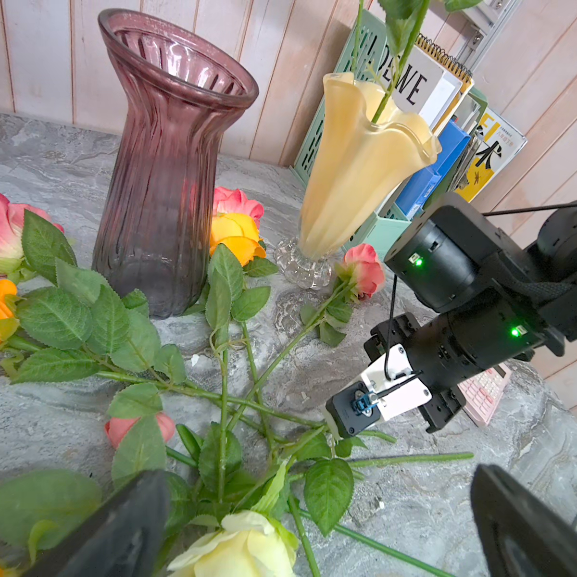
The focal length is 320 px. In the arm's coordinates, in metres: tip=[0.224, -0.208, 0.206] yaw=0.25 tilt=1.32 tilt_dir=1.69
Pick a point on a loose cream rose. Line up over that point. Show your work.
Loose cream rose: pixel (241, 545)
Where the gripper would land: (226, 553)
Gap right in the picture ≈ 0.006 m
Gap up in the picture ≈ 0.004 m
Picture right, in the arm's axes = (cos(yaw), sin(yaw)) = (cos(0.25), sin(0.25)) = (0.969, 0.247)
Picture up, in the arm's axes = (-sin(yaw), cos(yaw)) = (-0.247, 0.969)
Move = gap right × picture right + gap up × picture up = 0.006 × (0.969, 0.247) + 0.004 × (-0.247, 0.969) = (0.005, 0.005) m
Target = tip + move = (0.224, -0.208) + (0.005, 0.005) = (0.229, -0.203) m
Distance to move = √(0.005² + 0.005²) = 0.007 m
Lined up already (within 0.02 m)? 0.007 < 0.02, so yes
